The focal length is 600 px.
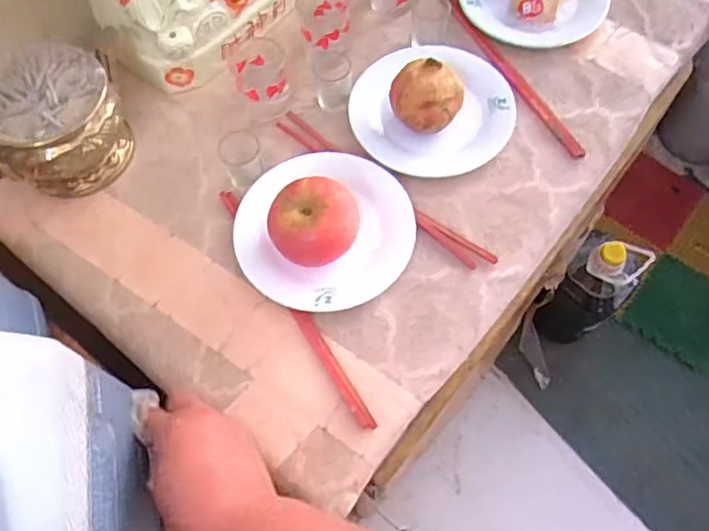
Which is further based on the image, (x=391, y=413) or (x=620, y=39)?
(x=620, y=39)

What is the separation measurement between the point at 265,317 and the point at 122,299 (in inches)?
4.69

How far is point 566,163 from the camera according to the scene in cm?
53.7

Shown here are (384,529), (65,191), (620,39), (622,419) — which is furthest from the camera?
(622,419)

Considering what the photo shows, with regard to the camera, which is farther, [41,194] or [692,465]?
[692,465]

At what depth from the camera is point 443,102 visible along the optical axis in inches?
19.78

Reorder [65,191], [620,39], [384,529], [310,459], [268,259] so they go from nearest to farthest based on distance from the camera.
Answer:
[310,459] → [268,259] → [65,191] → [620,39] → [384,529]

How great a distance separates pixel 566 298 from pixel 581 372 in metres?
0.283

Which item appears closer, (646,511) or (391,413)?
(391,413)

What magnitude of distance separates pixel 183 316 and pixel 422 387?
0.198m

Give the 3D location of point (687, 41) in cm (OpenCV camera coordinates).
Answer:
(33.5, -22.5, 59.9)

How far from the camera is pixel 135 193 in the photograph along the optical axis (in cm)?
54.0

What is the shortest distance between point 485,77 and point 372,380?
0.309 meters

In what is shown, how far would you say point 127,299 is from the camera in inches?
19.22

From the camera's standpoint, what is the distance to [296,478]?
1.404ft

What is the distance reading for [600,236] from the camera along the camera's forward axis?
3.891 ft

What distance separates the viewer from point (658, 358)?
1370 millimetres

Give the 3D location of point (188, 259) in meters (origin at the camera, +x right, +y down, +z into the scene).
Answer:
(-0.140, -0.005, 0.501)

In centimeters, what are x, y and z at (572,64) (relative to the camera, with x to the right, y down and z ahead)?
(21.9, -20.1, 59.7)

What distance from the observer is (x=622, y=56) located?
0.590 m

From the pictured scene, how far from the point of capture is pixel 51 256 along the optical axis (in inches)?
20.21

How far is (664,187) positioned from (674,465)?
2.273 feet

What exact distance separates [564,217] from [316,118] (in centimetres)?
24.6
